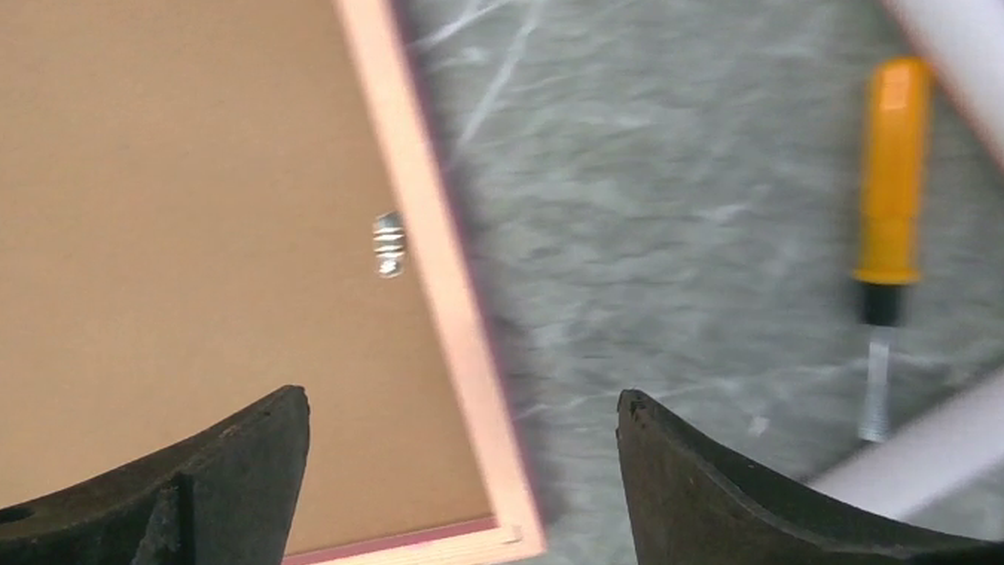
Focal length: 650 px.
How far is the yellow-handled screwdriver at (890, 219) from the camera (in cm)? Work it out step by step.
Physical size ~ 13.6 cm
Edges: (876, 441), (901, 58)
Apparent size = sqrt((901 - 876)**2 + (441 - 58)**2) = 384 px
Distance from the camera = focal length * physical size / apparent size = 650 * 13.6 / 384 = 23.0 cm
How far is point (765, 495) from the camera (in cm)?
8.5
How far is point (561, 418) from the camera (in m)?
0.258
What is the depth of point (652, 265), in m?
0.240
